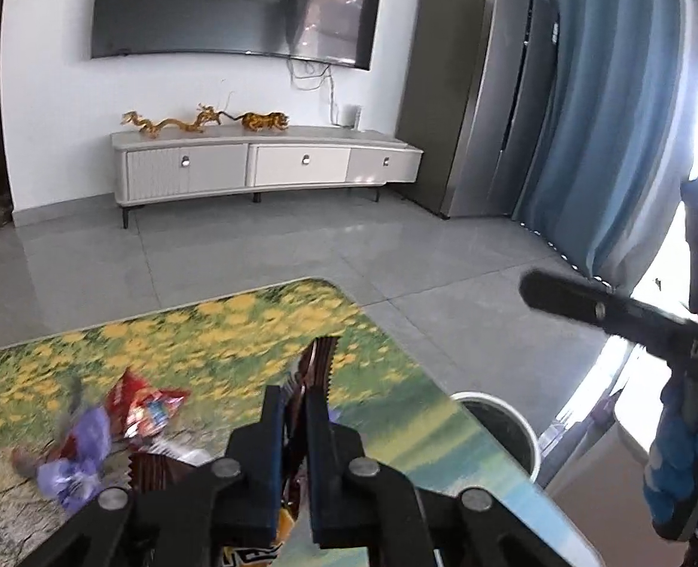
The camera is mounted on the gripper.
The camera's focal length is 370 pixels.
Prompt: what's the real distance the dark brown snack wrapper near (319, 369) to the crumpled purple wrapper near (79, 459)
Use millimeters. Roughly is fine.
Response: 246 millimetres

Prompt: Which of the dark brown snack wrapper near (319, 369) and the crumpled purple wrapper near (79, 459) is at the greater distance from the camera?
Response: the crumpled purple wrapper

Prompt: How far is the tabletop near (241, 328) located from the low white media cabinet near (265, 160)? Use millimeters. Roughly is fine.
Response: 1468 millimetres

